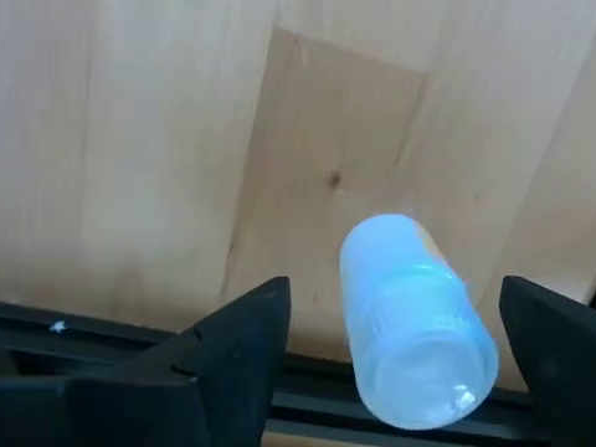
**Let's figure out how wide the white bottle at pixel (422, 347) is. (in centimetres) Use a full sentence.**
Edge to edge, the white bottle at pixel (422, 347) spans 3.0 centimetres.

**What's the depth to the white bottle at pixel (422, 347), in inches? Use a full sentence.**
The depth of the white bottle at pixel (422, 347) is 3.4 inches.

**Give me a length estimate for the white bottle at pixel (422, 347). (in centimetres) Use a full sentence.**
In real life, the white bottle at pixel (422, 347) is about 6.5 centimetres long.

